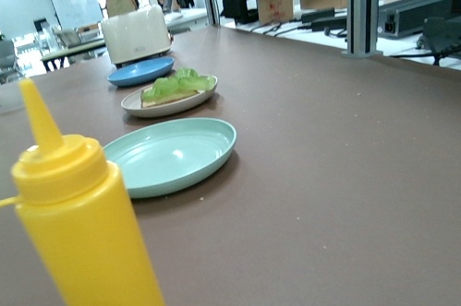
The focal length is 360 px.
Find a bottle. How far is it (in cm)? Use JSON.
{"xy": [75, 211], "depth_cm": 13.9}
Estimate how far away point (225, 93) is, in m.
0.706
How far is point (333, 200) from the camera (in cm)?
32.7
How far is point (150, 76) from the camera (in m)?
0.959
